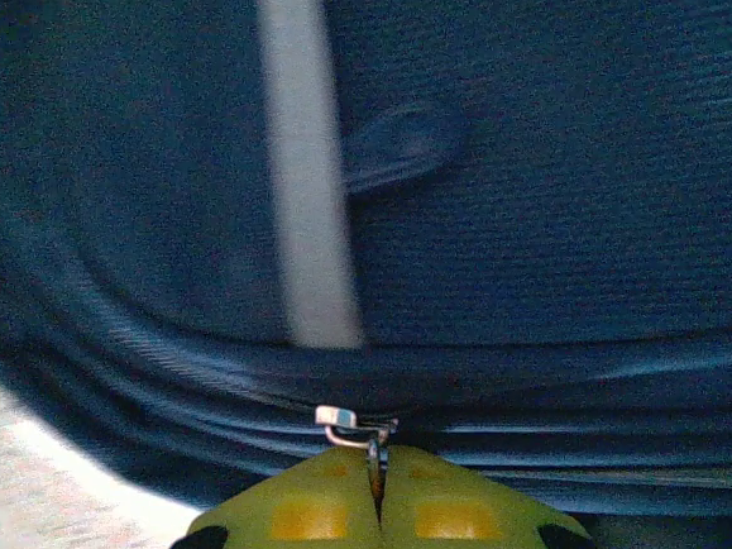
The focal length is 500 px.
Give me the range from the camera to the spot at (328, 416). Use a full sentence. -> The spot at (328, 416) is at a depth of 9.7cm.
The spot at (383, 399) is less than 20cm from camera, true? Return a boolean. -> True
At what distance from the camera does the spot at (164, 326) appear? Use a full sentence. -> The scene depth at the spot at (164, 326) is 11.1cm.
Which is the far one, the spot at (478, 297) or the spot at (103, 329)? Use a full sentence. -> Given the spot at (478, 297) and the spot at (103, 329), the farther one from the lens is the spot at (103, 329).
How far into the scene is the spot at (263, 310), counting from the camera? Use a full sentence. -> The scene depth at the spot at (263, 310) is 10.5cm.
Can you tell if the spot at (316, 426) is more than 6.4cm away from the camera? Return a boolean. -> True
